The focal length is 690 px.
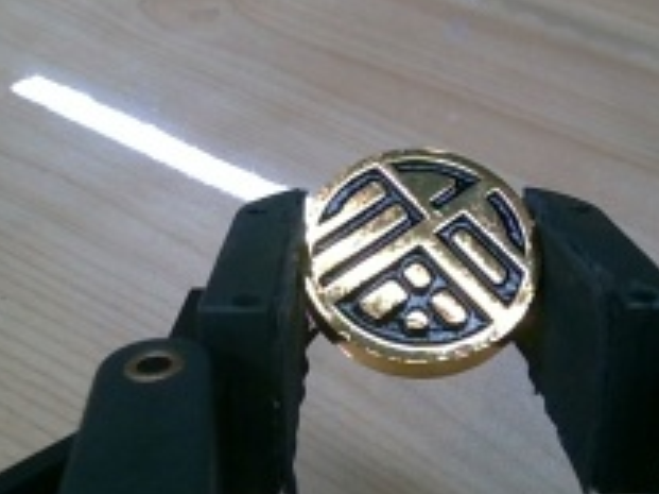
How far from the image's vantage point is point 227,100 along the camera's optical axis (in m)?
0.20

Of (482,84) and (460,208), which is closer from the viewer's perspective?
(460,208)

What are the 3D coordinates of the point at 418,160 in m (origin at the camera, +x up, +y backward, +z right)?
(0.013, -0.106, 0.014)

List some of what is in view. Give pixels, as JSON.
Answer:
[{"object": "clear glass lid", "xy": [157, 52]}]

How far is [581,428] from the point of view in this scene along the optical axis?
0.08 m

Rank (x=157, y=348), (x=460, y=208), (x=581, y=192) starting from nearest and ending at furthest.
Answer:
(x=157, y=348)
(x=460, y=208)
(x=581, y=192)

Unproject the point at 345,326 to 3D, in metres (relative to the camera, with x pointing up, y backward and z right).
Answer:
(-0.010, -0.092, 0.002)

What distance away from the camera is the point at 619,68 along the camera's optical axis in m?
0.20

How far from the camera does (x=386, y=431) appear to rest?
15.5 cm

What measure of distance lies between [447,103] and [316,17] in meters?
0.05

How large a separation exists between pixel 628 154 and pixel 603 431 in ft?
0.43

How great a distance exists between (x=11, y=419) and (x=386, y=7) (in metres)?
0.16

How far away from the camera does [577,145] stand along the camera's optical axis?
189 mm

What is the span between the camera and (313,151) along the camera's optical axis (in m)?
0.19

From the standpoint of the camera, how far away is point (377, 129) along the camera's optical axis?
0.20m

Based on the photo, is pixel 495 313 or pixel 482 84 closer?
pixel 495 313

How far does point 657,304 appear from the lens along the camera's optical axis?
70 mm

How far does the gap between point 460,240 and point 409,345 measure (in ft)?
0.05
